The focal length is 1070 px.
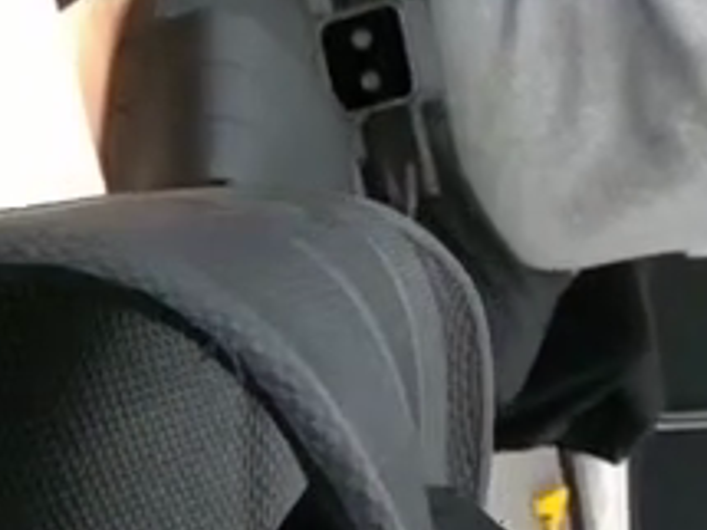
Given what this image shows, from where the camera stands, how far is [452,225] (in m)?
0.85

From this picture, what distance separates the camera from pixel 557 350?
0.98 meters

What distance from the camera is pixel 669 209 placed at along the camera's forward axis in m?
0.84

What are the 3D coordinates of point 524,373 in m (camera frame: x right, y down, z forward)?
(0.151, 0.098, 0.958)

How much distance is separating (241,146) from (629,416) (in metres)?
0.69

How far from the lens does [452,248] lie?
841mm

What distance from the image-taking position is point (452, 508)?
0.320 ft

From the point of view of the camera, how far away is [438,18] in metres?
0.85

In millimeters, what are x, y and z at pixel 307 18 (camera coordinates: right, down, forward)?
(-20, -101, 445)

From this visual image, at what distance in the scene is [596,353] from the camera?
958 millimetres

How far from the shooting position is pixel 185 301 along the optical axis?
2.85 inches

